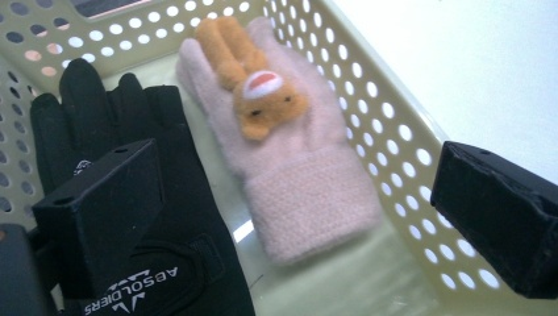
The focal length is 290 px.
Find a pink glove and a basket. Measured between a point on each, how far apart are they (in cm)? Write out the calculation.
Pink glove: at (308, 187), depth ≈ 15.9 cm
Basket: at (409, 270), depth ≈ 17.8 cm
Gap across the image ≈ 8.5 cm
Depth gap = 17.8 - 15.9 = 1.9 cm
Distance = √(gap across the image² + depth gap²) = √(8.5² + 1.9²) = 8.7 cm
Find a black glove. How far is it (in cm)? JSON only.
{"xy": [183, 279], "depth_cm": 14.1}
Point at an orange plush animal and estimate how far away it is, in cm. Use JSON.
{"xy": [270, 103], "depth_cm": 15.9}
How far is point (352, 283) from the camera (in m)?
0.17
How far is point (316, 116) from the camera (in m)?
0.17
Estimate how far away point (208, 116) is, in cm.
20.0
